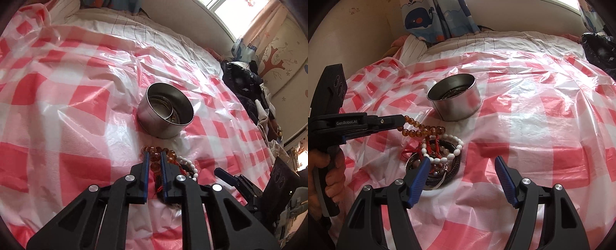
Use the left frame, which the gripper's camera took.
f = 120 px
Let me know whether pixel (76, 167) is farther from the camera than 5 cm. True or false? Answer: true
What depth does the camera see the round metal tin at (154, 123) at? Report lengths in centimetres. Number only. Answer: 18.4
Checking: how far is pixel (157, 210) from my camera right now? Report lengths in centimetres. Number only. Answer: 13.1
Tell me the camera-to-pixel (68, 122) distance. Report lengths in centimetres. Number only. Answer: 10.5
